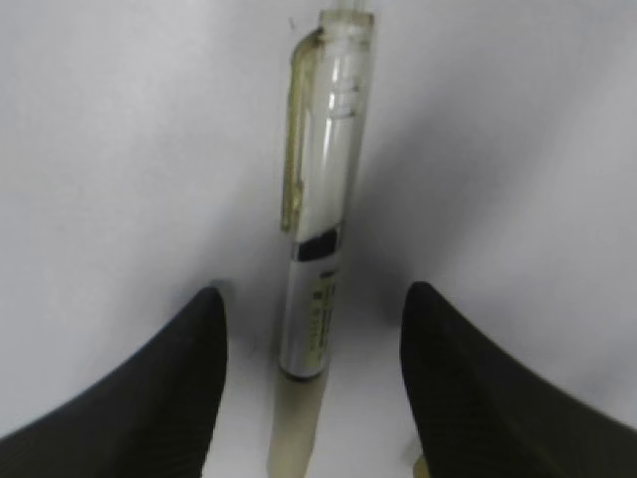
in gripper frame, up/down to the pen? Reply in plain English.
0.063 m up relative to the gripper axis.
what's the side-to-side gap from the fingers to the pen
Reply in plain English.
For the pen: 0.003 m right.
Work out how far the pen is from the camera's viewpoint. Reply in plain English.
I'd say 0.093 m.
